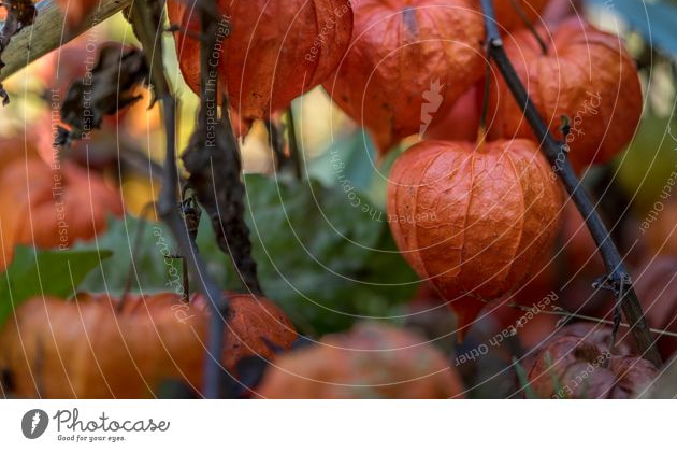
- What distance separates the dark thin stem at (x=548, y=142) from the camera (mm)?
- About 417 mm
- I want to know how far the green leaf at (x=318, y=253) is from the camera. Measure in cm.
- About 45.9 cm
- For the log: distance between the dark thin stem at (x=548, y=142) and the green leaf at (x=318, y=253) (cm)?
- About 8.8 cm
